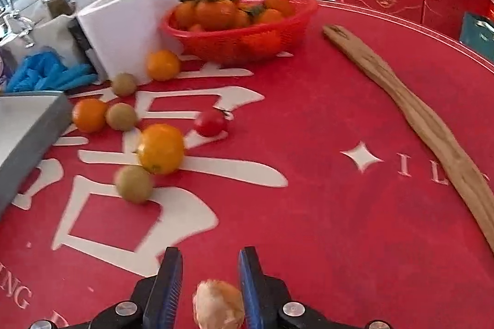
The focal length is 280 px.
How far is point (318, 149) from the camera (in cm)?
18.2
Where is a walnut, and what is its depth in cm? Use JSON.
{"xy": [219, 308], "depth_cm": 10.9}
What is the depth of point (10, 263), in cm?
18.6
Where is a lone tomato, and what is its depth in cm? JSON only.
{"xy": [210, 122], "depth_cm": 20.0}
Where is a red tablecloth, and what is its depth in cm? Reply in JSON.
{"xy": [322, 218], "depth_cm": 15.3}
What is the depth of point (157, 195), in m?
0.191
